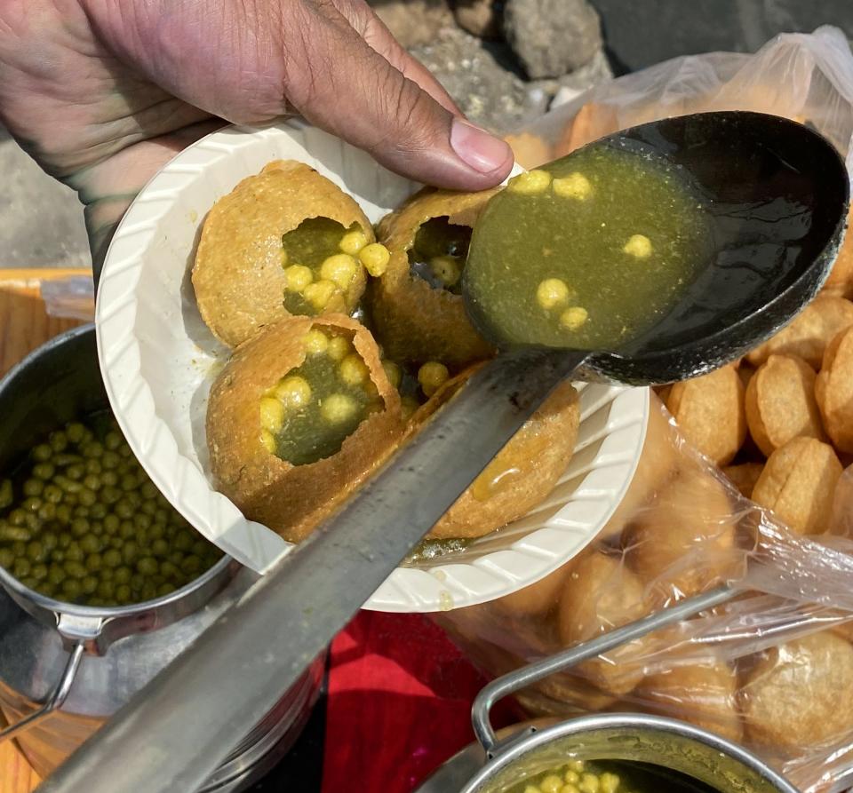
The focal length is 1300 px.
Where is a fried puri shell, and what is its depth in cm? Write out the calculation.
Location: (262, 467)
Edges: (276, 531), (310, 318)
Apparent span = √((310 − 276)² + (531 − 318)²) = 216 px
Actual span ≈ 5.3 cm
Distance = focal length × actual span / apparent span = 1300 × 5.3 / 216 = 31.9 cm
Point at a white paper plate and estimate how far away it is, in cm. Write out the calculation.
Location: (189, 361)
Edges: (114, 246), (567, 557)
Apparent span = √((567 − 114)² + (557 − 246)²) = 549 px
Actual span ≈ 14.1 cm
Distance = focal length × actual span / apparent span = 1300 × 14.1 / 549 = 33.4 cm
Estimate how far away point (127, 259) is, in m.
0.331
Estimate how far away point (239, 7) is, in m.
0.357
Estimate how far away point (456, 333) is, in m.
0.345
